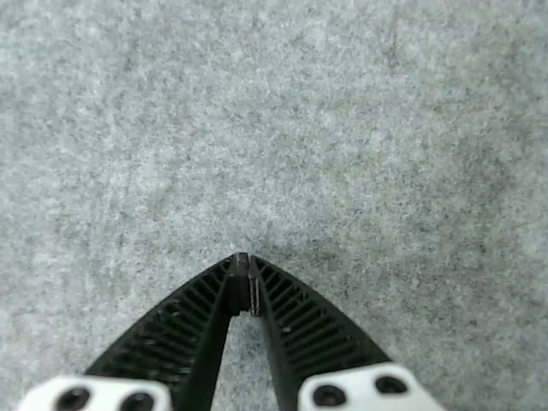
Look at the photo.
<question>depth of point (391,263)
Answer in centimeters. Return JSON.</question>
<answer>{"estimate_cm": 12.6}</answer>
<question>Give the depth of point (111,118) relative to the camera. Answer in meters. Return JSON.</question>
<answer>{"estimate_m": 0.140}</answer>
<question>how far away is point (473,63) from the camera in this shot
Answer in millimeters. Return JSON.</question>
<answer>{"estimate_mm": 126}</answer>
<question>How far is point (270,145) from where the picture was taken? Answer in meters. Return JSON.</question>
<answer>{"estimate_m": 0.132}</answer>
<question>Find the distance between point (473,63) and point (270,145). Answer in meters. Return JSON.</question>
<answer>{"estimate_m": 0.070}</answer>
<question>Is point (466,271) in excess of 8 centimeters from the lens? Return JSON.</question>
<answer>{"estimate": true}</answer>
